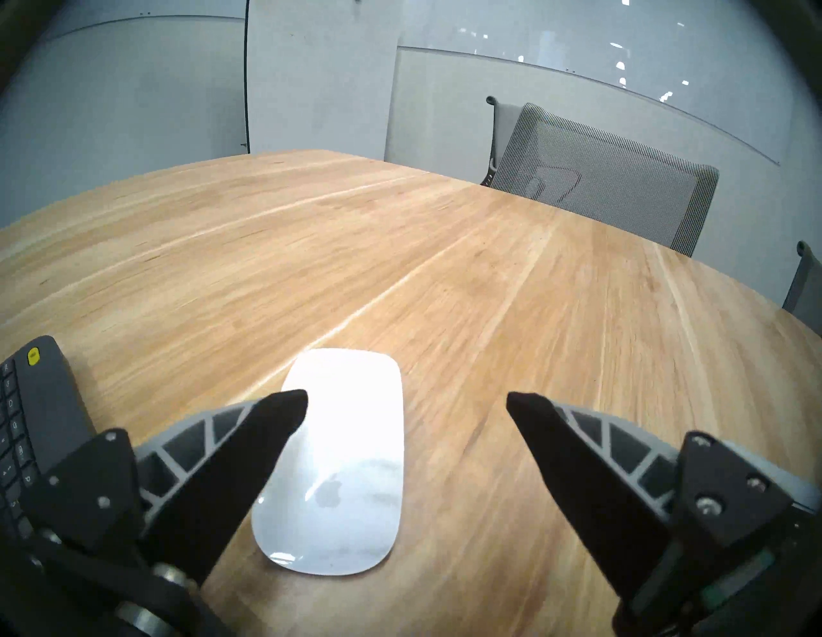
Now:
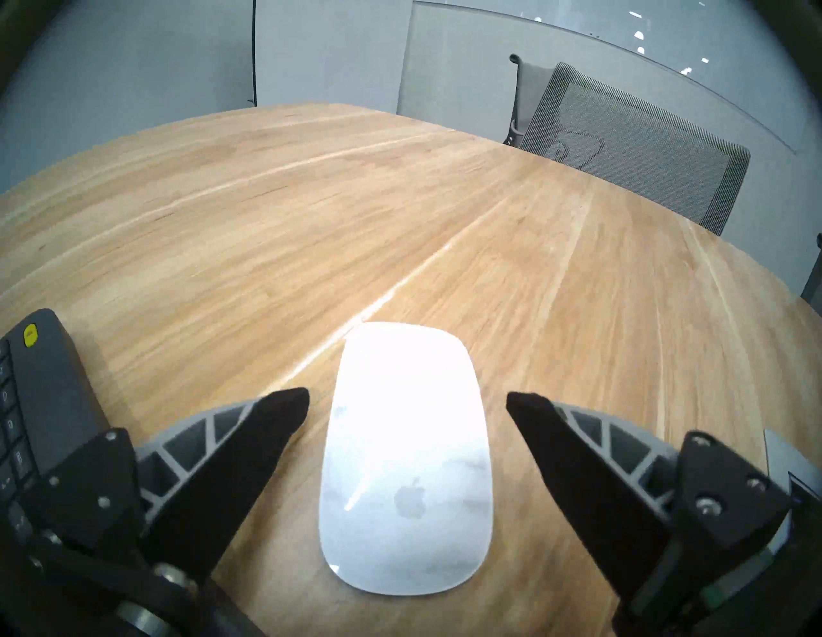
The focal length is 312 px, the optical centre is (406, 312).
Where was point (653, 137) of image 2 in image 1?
[620, 167]
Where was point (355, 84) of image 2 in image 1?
[345, 128]
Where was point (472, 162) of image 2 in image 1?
[441, 202]
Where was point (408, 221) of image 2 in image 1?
[372, 259]
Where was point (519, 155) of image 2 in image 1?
[489, 193]
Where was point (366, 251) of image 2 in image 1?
[329, 286]
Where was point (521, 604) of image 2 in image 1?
[433, 590]
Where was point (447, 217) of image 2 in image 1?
[408, 254]
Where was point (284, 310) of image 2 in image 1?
[251, 337]
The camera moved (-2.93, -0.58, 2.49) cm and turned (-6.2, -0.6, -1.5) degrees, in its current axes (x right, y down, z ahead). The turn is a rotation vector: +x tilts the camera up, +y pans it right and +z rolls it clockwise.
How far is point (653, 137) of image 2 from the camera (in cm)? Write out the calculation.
Same point in image 1: (620, 167)
Lens distortion: too large to triangulate
Estimated depth ~ 53.4 cm
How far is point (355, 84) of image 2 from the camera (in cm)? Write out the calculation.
Same point in image 1: (345, 128)
Lens distortion: too large to triangulate
Estimated depth ~ 190.3 cm
